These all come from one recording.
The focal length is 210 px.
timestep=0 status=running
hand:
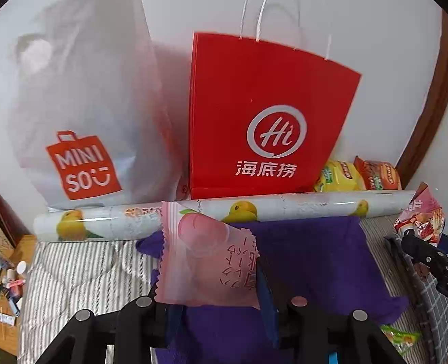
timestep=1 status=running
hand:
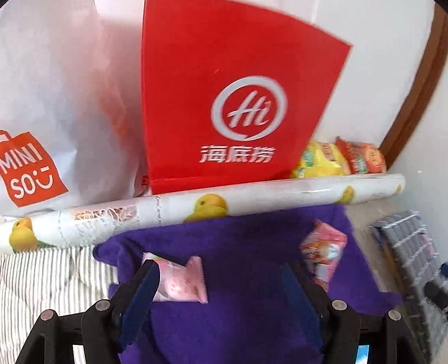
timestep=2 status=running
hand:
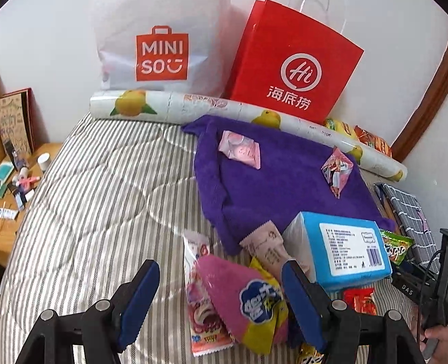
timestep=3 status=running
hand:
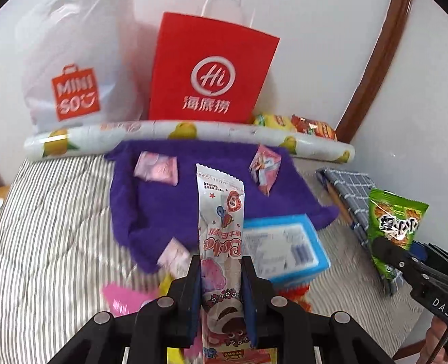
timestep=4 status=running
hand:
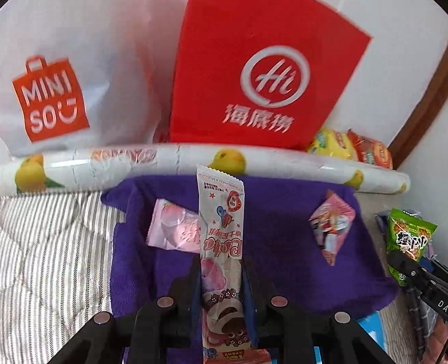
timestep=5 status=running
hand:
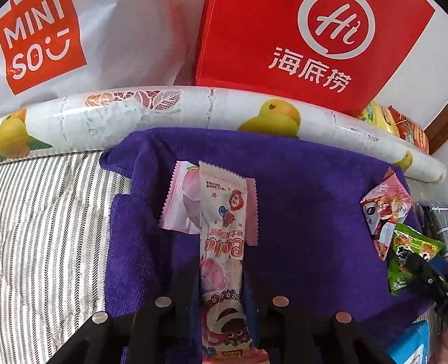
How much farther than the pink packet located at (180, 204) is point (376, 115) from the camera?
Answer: 136 millimetres
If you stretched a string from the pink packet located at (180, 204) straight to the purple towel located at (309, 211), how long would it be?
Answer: 122 millimetres
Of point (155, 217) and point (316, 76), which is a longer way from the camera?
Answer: point (316, 76)
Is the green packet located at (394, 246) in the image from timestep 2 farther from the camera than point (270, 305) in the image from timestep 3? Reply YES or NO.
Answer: YES
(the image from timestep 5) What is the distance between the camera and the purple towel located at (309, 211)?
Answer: 187 millimetres
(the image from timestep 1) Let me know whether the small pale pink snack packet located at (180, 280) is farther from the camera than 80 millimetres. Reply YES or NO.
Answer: YES
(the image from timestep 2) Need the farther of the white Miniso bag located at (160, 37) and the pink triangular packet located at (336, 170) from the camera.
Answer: the pink triangular packet
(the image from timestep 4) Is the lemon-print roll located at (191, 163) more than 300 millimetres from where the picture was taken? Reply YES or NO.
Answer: NO
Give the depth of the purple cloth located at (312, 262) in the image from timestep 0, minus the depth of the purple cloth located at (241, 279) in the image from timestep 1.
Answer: 56 millimetres
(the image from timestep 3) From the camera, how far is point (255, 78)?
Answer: 391 millimetres
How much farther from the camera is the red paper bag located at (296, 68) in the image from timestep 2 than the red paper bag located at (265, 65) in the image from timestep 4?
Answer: 135 millimetres
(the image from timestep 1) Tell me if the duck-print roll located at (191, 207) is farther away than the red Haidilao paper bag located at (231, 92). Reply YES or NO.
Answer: YES
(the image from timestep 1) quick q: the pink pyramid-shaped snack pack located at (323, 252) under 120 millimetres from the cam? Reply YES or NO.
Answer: NO
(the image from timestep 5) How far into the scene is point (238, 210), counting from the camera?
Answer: 119 millimetres
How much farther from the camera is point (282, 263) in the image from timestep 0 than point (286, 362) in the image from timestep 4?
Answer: 241 millimetres
